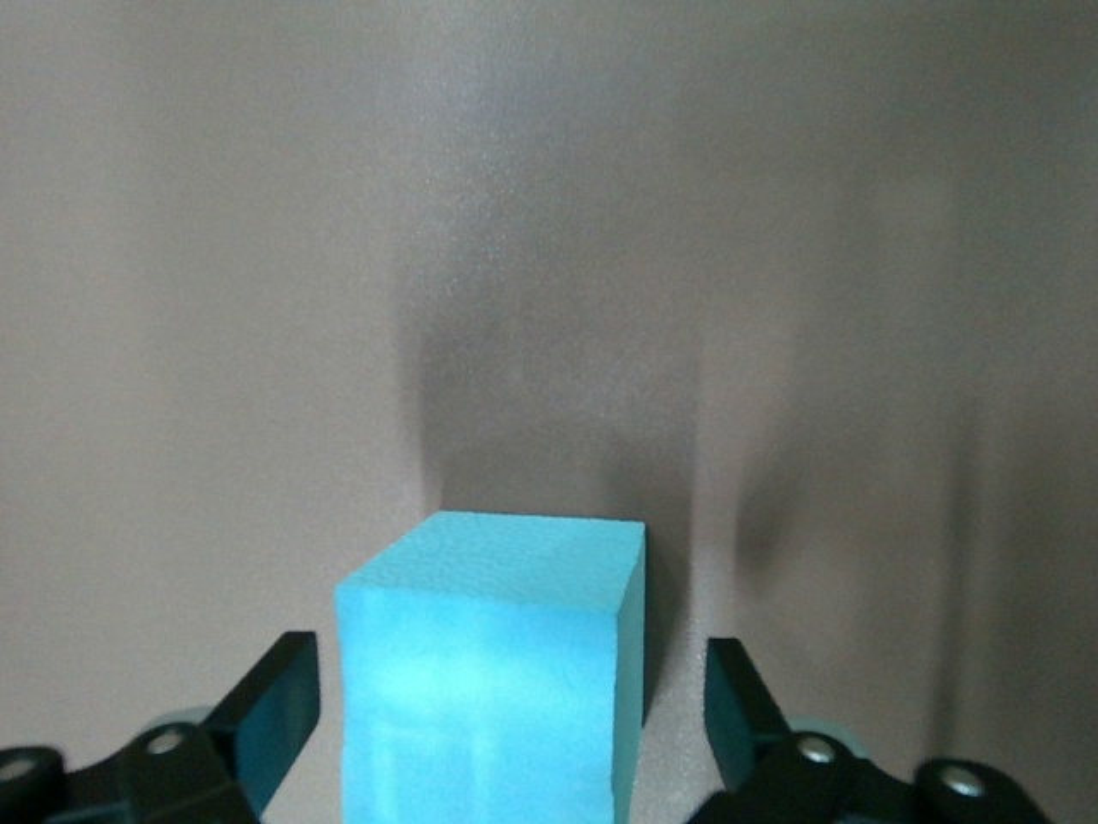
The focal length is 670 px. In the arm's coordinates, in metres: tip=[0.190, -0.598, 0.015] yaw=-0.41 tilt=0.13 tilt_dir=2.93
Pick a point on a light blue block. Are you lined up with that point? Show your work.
Light blue block: at (489, 689)
Going straight down, the gripper lands at: (512, 670)
Offset right in the image ≈ 0.002 m
Offset up in the image ≈ 0.013 m, after correcting for the viewing angle (in raw pixels, the point is below the landing spot)
Image right, in the arm's axes = (cos(yaw), sin(yaw)) = (cos(-0.41), sin(-0.41)) = (0.917, -0.399)
Image up, in the arm's axes = (-sin(yaw), cos(yaw)) = (0.399, 0.917)
Move = offset right × image right + offset up × image up = 0.002 × (0.917, -0.399) + 0.013 × (0.399, 0.917) = (0.007, 0.011) m
New position = tip + move = (0.190, -0.598) + (0.007, 0.011) = (0.197, -0.587) m
Distance to move = √(0.007² + 0.011²) = 0.013 m
Lined up (within 0.02 m)? 0.013 < 0.02, so yes
